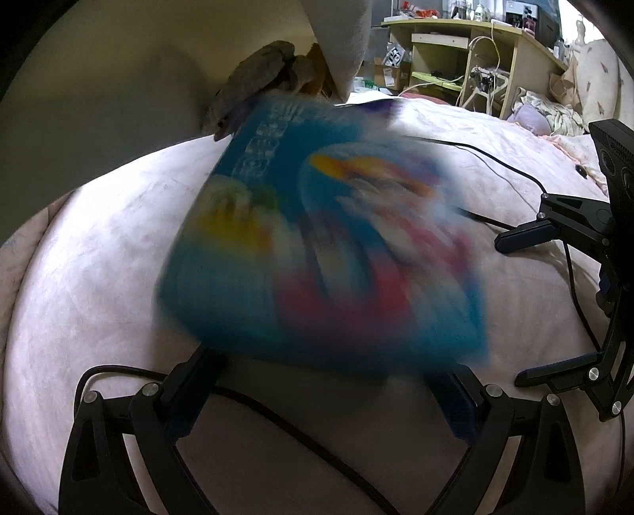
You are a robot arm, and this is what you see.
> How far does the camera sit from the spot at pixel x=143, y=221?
Roughly 0.157 m.
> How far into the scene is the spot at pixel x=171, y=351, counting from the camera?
Roughly 0.098 m.
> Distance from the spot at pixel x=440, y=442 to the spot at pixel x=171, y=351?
Roughly 0.128 m.
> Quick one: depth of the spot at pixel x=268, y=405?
Roughly 0.087 m.
